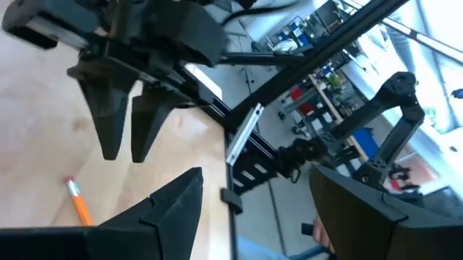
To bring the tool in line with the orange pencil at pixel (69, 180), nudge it left.
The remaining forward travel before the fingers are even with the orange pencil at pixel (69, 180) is 3.9 inches.
